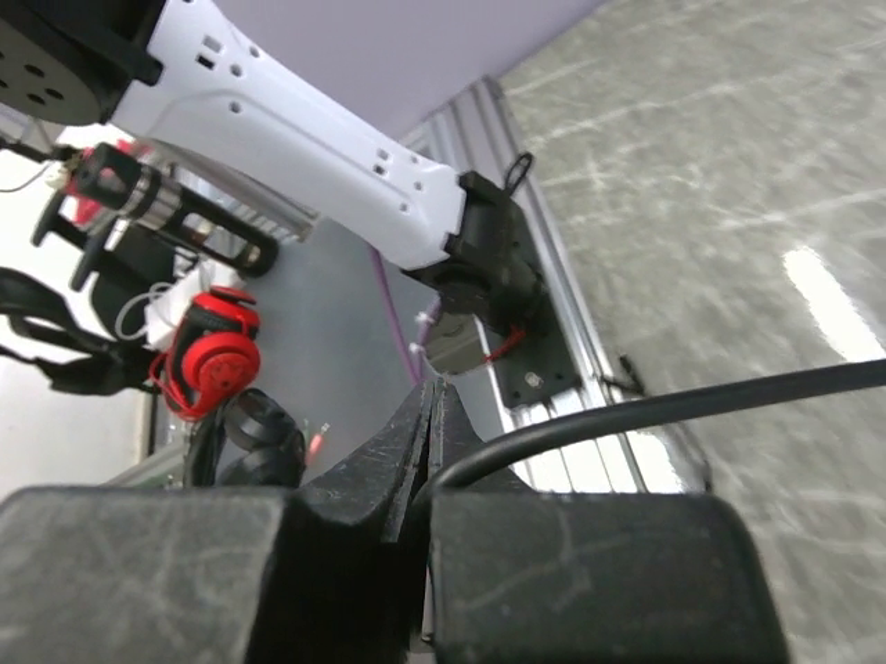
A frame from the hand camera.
how much further does the gripper need to advance to be level with the marble seen at (706,134)
Round it.
34cm

Do I correct left or right to get aligned with the marble seen at (706,134)?
right

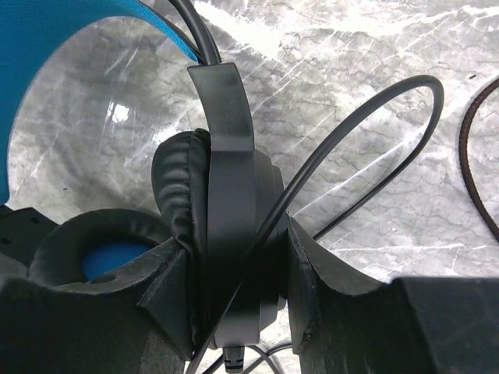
how much further does the gripper need to advance to be level with the marble seen at (113,93)
Round it.
10cm

Do I correct left or right to get aligned with the marble seen at (113,93)?
left

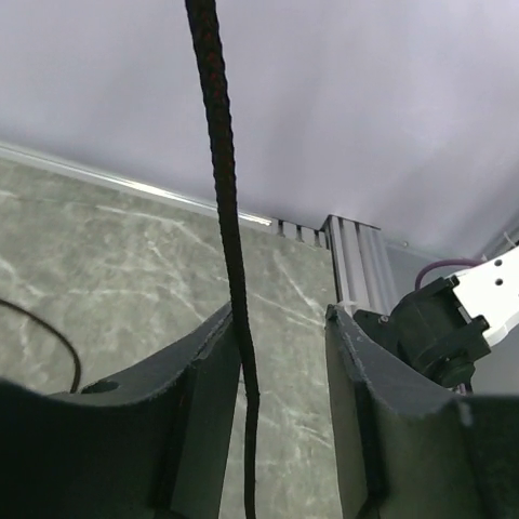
how much further does the gripper need to advance to be level with the marble seen at (123,270)
Round it.
20cm

Do I correct left or right to get aligned with the marble seen at (123,270)?
left

